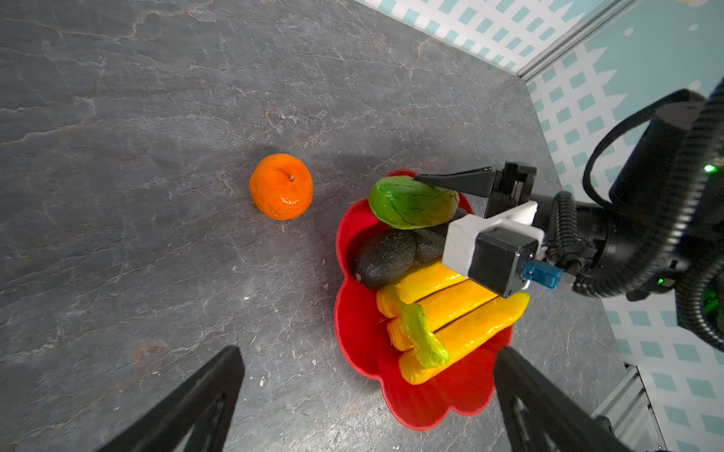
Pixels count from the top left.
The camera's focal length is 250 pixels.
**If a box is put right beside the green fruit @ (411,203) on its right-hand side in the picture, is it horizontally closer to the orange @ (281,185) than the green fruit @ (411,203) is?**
No

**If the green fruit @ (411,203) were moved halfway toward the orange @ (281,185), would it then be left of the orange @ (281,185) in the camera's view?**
No

